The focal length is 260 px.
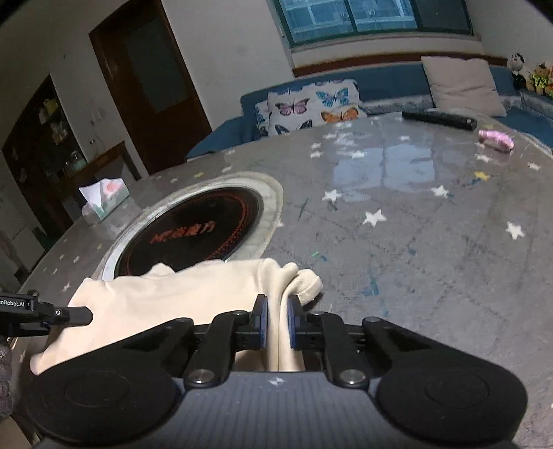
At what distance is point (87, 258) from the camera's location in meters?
0.386

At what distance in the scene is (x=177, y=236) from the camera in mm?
339

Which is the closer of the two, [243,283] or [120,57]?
[243,283]

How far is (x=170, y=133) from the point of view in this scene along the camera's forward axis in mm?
2196

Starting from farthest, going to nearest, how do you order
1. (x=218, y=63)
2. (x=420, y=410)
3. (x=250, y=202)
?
(x=218, y=63) → (x=250, y=202) → (x=420, y=410)

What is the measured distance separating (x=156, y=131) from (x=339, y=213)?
2547 millimetres

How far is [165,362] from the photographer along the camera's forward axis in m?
0.060

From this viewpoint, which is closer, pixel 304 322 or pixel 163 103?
pixel 304 322

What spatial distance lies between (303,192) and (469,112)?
1.542ft

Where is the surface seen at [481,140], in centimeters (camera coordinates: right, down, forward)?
(33.5, -16.2, 29.6)

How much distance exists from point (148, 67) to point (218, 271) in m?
2.632

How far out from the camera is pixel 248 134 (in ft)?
5.407

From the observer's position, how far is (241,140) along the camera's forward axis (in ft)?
5.111

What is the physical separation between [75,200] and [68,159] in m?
1.415

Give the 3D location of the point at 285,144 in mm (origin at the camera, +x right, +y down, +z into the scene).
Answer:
(18, -188, 487)

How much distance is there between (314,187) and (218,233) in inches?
5.16

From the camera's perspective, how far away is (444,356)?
0.056m

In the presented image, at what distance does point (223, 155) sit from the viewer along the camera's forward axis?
22.20 inches

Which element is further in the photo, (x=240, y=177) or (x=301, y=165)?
(x=240, y=177)

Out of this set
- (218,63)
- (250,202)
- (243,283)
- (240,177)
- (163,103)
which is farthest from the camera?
(163,103)

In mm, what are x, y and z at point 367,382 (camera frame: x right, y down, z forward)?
(22, 35, 53)

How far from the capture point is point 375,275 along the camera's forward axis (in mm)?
183

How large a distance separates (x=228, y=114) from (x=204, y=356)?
213.3 cm
